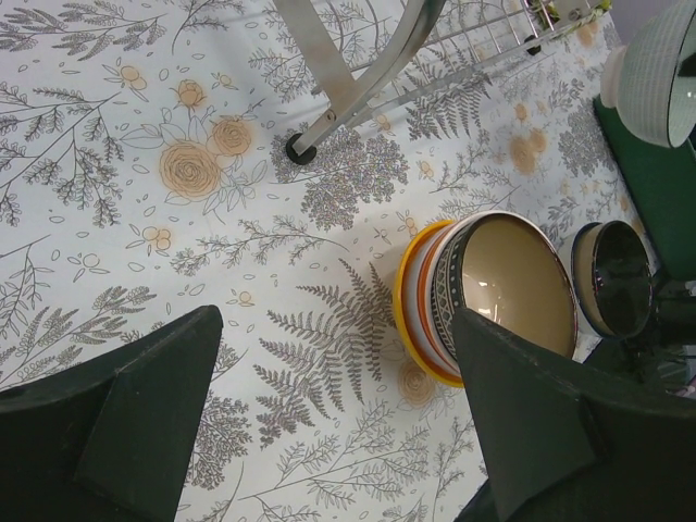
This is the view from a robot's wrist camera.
Q: Tell me if the dish rack at [468, 35] is on the left or right side of the fingertips as seen in the image.
A: right
Q: If the robot moves its gripper to the left, does the gripper head toward the floral table cover at [156, 201]?
A: yes
Q: Toward the floral table cover at [156, 201] in the image: is the dish rack at [468, 35] moved up or down?
A: down
Q: Would a robot that picked up the floral table cover at [156, 201] and carried it to the dish rack at [468, 35] need to move it farther from the camera or closer to the camera?
A: farther
